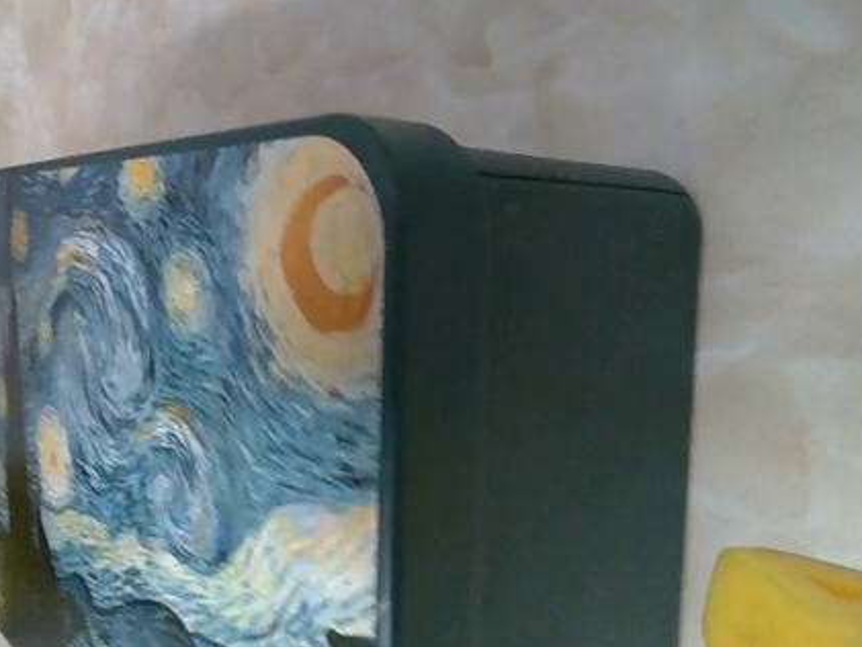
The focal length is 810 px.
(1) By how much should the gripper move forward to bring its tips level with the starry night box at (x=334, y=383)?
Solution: 18mm.
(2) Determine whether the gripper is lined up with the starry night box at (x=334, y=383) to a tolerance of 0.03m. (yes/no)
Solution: Yes.
